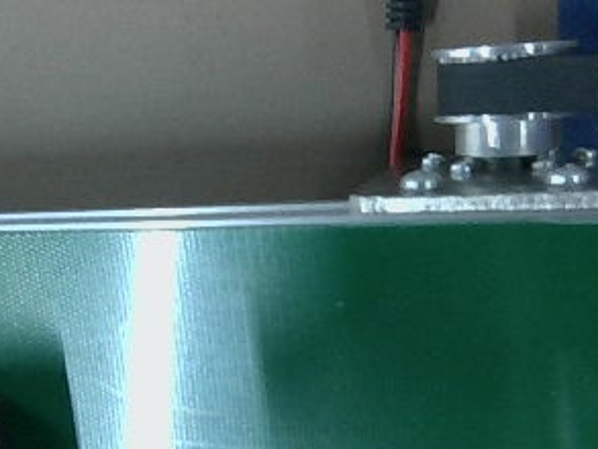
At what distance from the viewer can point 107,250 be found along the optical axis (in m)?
0.184

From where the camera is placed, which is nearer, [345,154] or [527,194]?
[527,194]

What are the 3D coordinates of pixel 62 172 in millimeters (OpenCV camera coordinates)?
(-65, -14, 255)

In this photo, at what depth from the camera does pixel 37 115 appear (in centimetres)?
25.4

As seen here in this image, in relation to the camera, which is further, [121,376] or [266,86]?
[266,86]

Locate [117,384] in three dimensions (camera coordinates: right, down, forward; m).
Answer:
(-0.037, 0.033, 0.189)

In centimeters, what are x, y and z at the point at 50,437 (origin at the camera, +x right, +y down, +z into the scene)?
(-5.2, 4.5, 19.5)

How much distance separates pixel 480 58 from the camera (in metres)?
0.181

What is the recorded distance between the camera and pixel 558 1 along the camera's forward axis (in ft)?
0.712

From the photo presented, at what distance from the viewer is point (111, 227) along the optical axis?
7.20 inches

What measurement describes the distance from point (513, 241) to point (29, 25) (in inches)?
5.90

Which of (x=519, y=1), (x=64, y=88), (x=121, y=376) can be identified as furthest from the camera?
(x=64, y=88)

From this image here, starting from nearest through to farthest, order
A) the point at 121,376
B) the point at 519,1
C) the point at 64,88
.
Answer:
the point at 121,376 < the point at 519,1 < the point at 64,88

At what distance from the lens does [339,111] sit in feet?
0.766

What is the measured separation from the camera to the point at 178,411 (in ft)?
0.614

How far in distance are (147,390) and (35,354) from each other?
0.085 ft

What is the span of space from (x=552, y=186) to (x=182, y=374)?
0.257 feet

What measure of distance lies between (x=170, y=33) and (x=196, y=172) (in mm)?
36

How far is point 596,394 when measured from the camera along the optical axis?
167 millimetres

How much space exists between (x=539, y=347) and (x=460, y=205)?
2.9 cm

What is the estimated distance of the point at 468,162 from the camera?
190mm

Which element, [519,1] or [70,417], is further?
[519,1]
